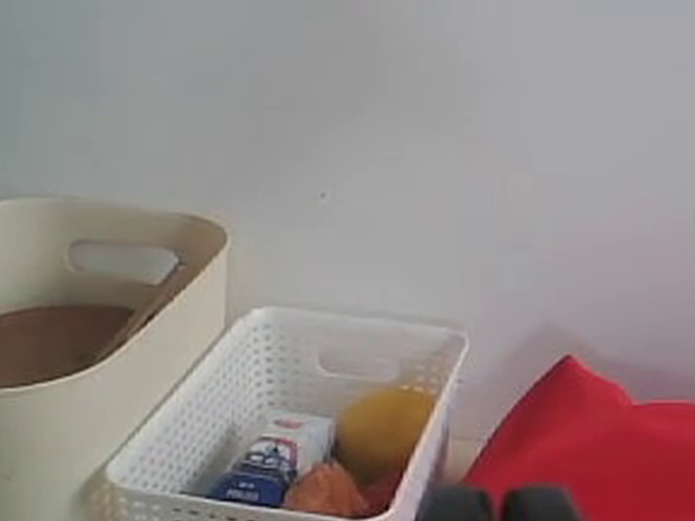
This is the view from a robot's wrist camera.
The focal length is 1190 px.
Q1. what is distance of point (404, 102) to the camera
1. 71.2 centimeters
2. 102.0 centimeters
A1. 1. 71.2 centimeters

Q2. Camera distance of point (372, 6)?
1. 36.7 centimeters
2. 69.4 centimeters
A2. 2. 69.4 centimeters

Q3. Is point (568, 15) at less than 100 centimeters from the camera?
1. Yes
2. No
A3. 1. Yes

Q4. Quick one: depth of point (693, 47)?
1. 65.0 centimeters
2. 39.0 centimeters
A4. 1. 65.0 centimeters

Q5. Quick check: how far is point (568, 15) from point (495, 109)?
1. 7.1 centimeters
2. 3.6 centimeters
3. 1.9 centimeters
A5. 1. 7.1 centimeters

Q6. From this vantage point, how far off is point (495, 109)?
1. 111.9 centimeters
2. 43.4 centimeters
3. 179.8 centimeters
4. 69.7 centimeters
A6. 4. 69.7 centimeters

